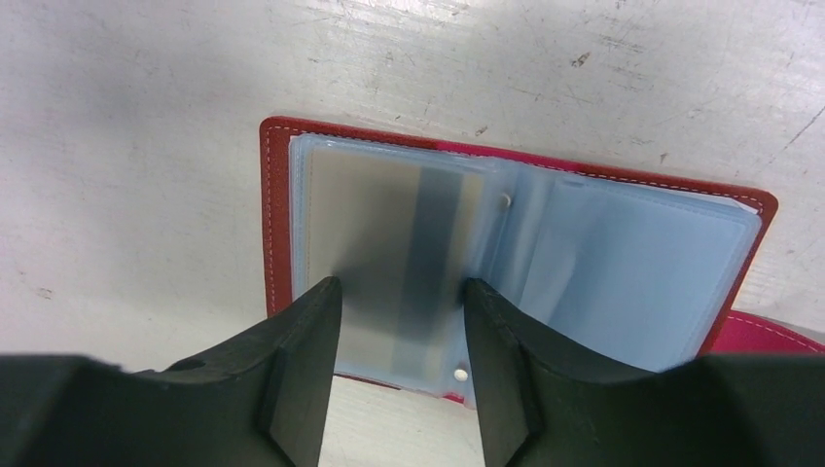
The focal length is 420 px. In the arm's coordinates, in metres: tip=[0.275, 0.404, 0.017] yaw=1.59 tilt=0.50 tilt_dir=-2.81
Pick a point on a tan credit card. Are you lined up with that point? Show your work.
Tan credit card: pixel (389, 234)
Where the gripper would land: (403, 277)
Offset right in the picture ≈ -0.005 m
Offset up in the picture ≈ 0.017 m
Picture right, in the arm's axes = (cos(yaw), sin(yaw)) = (cos(1.59), sin(1.59)) = (-0.019, 1.000)
Picture up, in the arm's axes = (-sin(yaw), cos(yaw)) = (-1.000, -0.019)
Move = offset right * picture right + offset up * picture up = -0.005 * (-0.019, 1.000) + 0.017 * (-1.000, -0.019) = (-0.017, -0.005) m
New position = tip + move = (0.275, 0.404) + (-0.017, -0.005) = (0.258, 0.399) m
Length of the move = sqrt((-0.017)^2 + (-0.005)^2) = 0.018 m
Lined up (within 0.02 m)? 0.018 < 0.02, so yes
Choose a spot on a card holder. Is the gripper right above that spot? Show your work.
Card holder: pixel (274, 204)
Where the gripper would land: (403, 277)
Offset right in the picture ≈ -0.048 m
Offset up in the picture ≈ 0.024 m
Picture right, in the arm's axes = (cos(yaw), sin(yaw)) = (cos(1.59), sin(1.59)) = (-0.019, 1.000)
Picture up, in the arm's axes = (-sin(yaw), cos(yaw)) = (-1.000, -0.019)
Move = offset right * picture right + offset up * picture up = -0.048 * (-0.019, 1.000) + 0.024 * (-1.000, -0.019) = (-0.023, -0.048) m
New position = tip + move = (0.275, 0.404) + (-0.023, -0.048) = (0.252, 0.356) m
Length of the move = sqrt((-0.023)^2 + (-0.048)^2) = 0.053 m
Lined up (within 0.02 m)? 0.053 >= 0.02, so no
